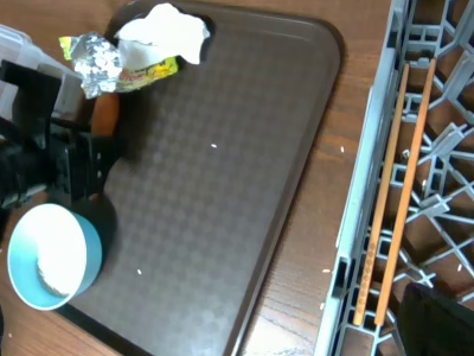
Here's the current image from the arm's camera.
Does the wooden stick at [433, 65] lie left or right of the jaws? Right, no doubt.
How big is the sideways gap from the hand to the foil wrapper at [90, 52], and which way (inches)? It's 5.6 inches to the left.
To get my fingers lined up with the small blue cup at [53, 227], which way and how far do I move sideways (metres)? Close to 0.187 metres to the left.
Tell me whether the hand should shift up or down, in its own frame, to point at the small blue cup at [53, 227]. Move down.
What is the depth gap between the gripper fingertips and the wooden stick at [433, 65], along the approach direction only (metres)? 0.281 metres along the approach axis.
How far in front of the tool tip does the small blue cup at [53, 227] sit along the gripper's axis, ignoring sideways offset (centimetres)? Roughly 33.2 centimetres ahead of the tips.
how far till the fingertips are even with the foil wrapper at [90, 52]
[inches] Close to 16.6 inches.
